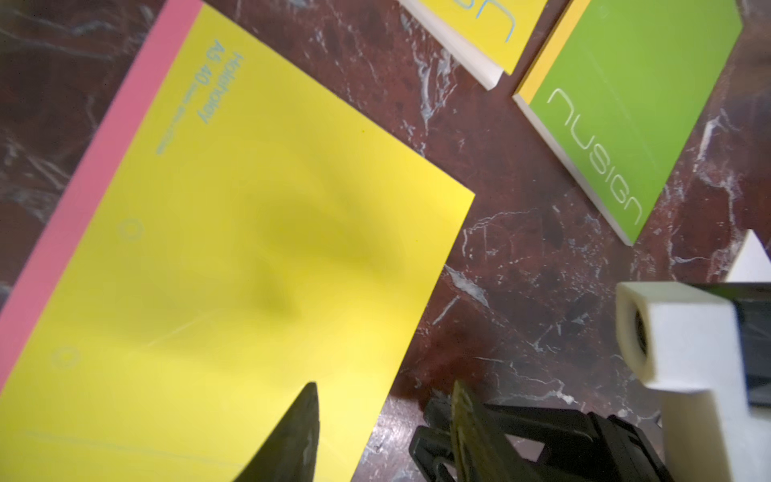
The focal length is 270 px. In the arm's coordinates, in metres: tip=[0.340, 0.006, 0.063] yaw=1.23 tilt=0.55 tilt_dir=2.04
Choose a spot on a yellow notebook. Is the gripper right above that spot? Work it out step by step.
Yellow notebook: at (234, 268)
Where the gripper would land: (350, 339)
Offset right in the image ≈ -0.049 m
Offset up in the image ≈ 0.038 m
Image right, in the arm's axes = (cos(yaw), sin(yaw)) = (cos(1.23), sin(1.23)) = (0.334, 0.942)
Image up, in the arm's axes = (-sin(yaw), cos(yaw)) = (-0.942, 0.334)
Move = offset right × image right + offset up × image up = -0.049 × (0.334, 0.942) + 0.038 × (-0.942, 0.334) = (-0.052, -0.033) m
Goal = tip + move = (0.340, 0.006) + (-0.052, -0.033) = (0.288, -0.027) m
Distance to move = √((-0.052)² + (-0.033)²) = 0.062 m
Lined up (within 0.02 m)? 0.062 ≥ 0.02, so no
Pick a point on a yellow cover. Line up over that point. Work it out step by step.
Yellow cover: at (496, 24)
Where the gripper would land: (350, 339)
Offset right in the image ≈ 0.072 m
Offset up in the image ≈ 0.147 m
Image right, in the arm's axes = (cos(yaw), sin(yaw)) = (cos(1.23), sin(1.23)) = (0.334, 0.942)
Image up, in the arm's axes = (-sin(yaw), cos(yaw)) = (-0.942, 0.334)
Move = offset right × image right + offset up × image up = 0.072 × (0.334, 0.942) + 0.147 × (-0.942, 0.334) = (-0.114, 0.117) m
Goal = tip + move = (0.340, 0.006) + (-0.114, 0.117) = (0.226, 0.123) m
Distance to move = √((-0.114)² + 0.117²) = 0.163 m
Lined up before moving (within 0.02 m)? 0.163 ≥ 0.02, so no
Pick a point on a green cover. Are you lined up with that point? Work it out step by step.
Green cover: at (641, 61)
Where the gripper would land: (350, 339)
Offset right in the image ≈ 0.211 m
Offset up in the image ≈ 0.161 m
Image right, in the arm's axes = (cos(yaw), sin(yaw)) = (cos(1.23), sin(1.23)) = (0.334, 0.942)
Image up, in the arm's axes = (-sin(yaw), cos(yaw)) = (-0.942, 0.334)
Move = offset right × image right + offset up × image up = 0.211 × (0.334, 0.942) + 0.161 × (-0.942, 0.334) = (-0.081, 0.253) m
Goal = tip + move = (0.340, 0.006) + (-0.081, 0.253) = (0.259, 0.259) m
Distance to move = √((-0.081)² + 0.253²) = 0.266 m
Lined up (within 0.02 m)? 0.266 ≥ 0.02, so no
